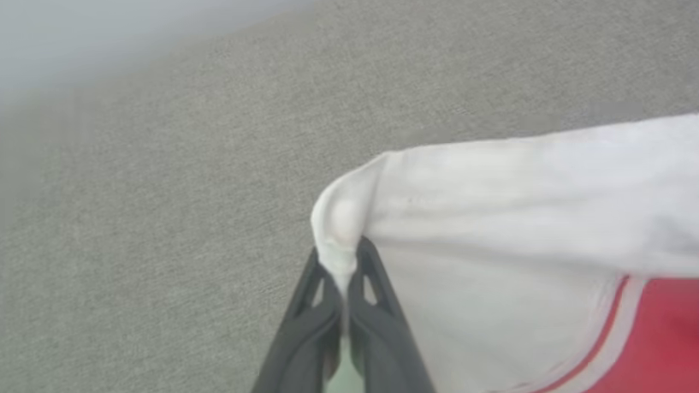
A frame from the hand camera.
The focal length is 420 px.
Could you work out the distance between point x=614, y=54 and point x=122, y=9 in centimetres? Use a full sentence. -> Taking depth into account, point x=614, y=54 and point x=122, y=9 are 47.5 cm apart.
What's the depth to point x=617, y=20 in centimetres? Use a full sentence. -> The depth of point x=617, y=20 is 28.5 cm.
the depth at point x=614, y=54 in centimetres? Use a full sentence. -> Seen from the camera, point x=614, y=54 lies at a depth of 27.0 cm.
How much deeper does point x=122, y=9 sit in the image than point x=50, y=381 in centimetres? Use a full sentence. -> Taking point x=50, y=381 as the reference, point x=122, y=9 is farther away by 23.8 cm.
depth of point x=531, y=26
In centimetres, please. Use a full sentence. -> In this image, the depth of point x=531, y=26 is roughly 29.4 cm.
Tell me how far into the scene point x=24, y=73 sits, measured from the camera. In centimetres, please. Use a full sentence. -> Seen from the camera, point x=24, y=73 lies at a depth of 48.5 cm.
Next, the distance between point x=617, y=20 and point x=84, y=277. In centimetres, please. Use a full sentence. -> The estimated distance from point x=84, y=277 to point x=617, y=20 is 38.9 cm.
